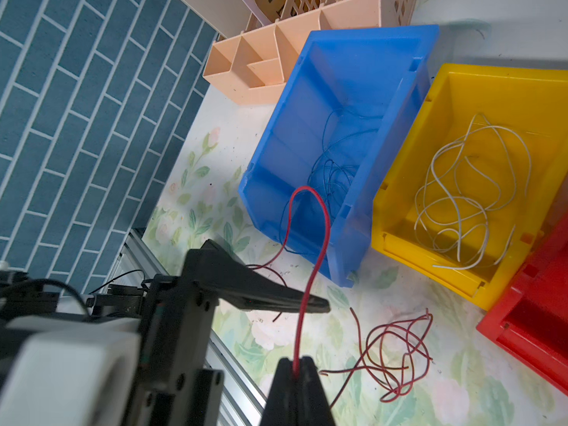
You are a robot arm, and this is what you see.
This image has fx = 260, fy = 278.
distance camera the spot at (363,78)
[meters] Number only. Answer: 0.33
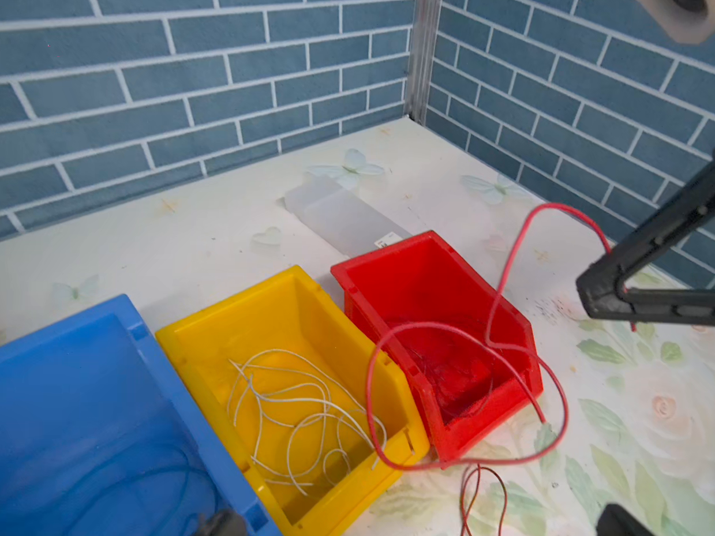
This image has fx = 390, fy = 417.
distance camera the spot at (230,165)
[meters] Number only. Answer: 0.63
